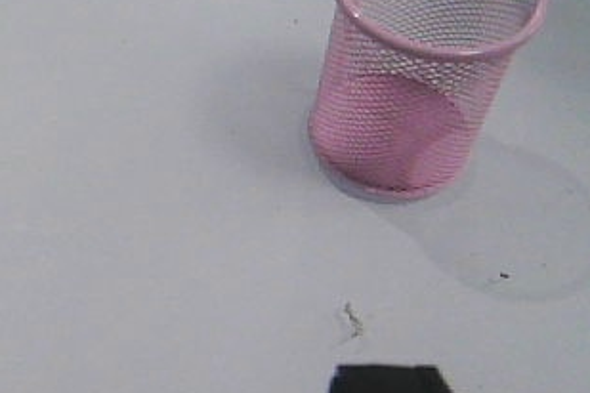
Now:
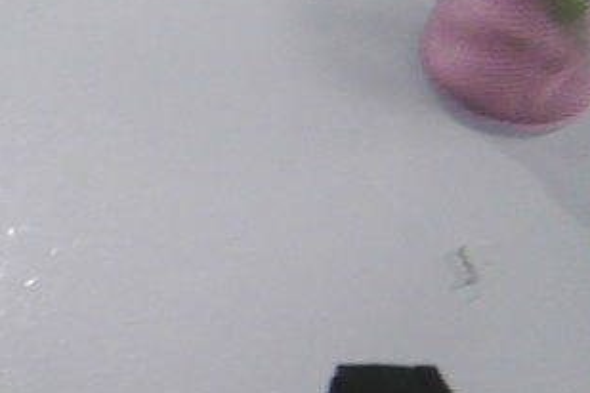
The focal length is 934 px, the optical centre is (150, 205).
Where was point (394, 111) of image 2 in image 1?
[288, 185]
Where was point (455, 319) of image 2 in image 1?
hidden
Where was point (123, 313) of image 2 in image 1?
[43, 381]
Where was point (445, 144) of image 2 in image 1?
[335, 212]
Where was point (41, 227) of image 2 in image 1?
out of view
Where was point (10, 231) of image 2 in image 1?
out of view
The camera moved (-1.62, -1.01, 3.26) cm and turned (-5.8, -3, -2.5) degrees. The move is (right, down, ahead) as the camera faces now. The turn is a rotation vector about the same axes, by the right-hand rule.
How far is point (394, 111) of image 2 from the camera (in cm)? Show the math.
In image 1: (288, 185)
Lens distortion: small
Without the rotation = (288, 185) rotated by (5.8, 3, 2.5) degrees = (342, 97)
Disparity in x = 342 - 394 = -52 px
Pixels from centre = 342 - 150 = 192 px
Depth = (focal length * move right - pixels from centre * move ahead) / disparity = (934 * (-1.62) - 192 * 3.26) / (-52) = (-1513.08 - 625.92) / (-52) = -2139 / (-52) = 41.1 cm
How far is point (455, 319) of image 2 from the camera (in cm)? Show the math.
In image 1: hidden, so can't triangulate
Depth ≈ 36.4 cm
